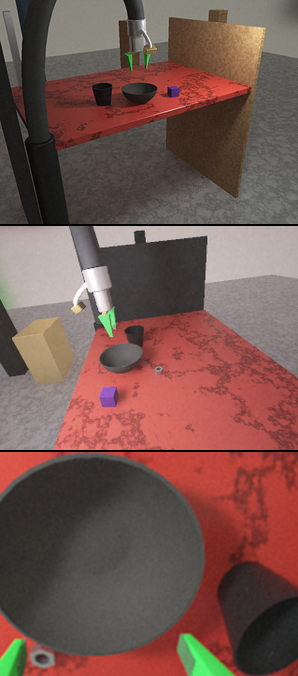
(1) What distance separates the nut at [42, 658] from the camera?
a: 15.5 centimetres b: 100.0 centimetres c: 53.7 centimetres d: 28.9 centimetres
Solution: d
(2) 20 centimetres: is the cup at [274, 626] farther than that from the camera?
a: No b: Yes
Solution: b
(3) Work out how far the nut at [42, 658] is from the bowl at [91, 553].
a: 6.5 centimetres b: 13.6 centimetres
Solution: b
(4) camera to the bowl at [91, 553] distance pls
a: 24.4 centimetres b: 51.4 centimetres
Solution: a
(5) Could you tell me how far apart the cup at [274, 626] and the spot at pixel [35, 453] really are?
a: 42.7 centimetres b: 26.6 centimetres
Solution: b
